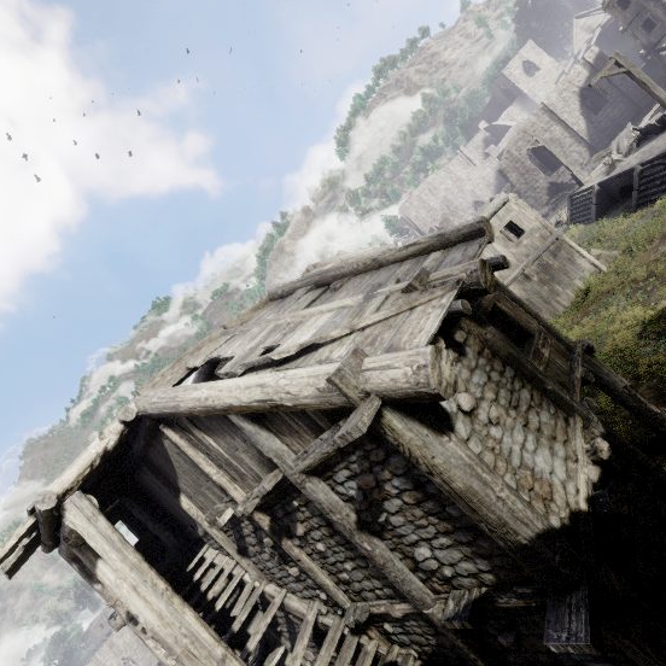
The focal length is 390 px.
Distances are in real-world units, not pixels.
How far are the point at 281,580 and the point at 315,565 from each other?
1.95 m

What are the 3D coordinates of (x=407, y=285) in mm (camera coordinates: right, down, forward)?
(1192, -766, 6276)

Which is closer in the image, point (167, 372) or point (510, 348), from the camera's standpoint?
point (510, 348)

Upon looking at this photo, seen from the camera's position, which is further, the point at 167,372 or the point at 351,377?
the point at 167,372

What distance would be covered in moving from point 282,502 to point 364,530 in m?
1.83

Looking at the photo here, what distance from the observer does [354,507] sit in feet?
19.1

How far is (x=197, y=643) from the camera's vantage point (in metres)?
6.18

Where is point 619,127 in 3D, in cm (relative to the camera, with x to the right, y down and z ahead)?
(2788, -2002, 3868)

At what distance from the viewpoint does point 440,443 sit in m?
4.26

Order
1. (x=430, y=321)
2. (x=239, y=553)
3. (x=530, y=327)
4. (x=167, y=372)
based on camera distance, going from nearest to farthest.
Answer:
(x=430, y=321)
(x=530, y=327)
(x=167, y=372)
(x=239, y=553)

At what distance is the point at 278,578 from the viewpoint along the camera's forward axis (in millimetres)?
8833

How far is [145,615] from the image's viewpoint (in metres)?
7.78

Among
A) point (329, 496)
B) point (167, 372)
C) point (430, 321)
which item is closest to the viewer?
point (430, 321)

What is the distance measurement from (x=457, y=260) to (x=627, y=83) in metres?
46.7

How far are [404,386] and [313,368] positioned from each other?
141 centimetres

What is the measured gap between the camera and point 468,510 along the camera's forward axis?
14.1 ft

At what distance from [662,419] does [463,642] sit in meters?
5.83

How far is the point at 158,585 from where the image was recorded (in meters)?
6.38

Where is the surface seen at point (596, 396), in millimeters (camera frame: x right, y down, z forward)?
(7702, 1860, 11471)

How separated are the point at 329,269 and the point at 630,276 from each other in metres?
12.9

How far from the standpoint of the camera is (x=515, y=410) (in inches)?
217

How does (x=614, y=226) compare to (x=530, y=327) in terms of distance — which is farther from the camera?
(x=614, y=226)

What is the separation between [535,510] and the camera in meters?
4.29
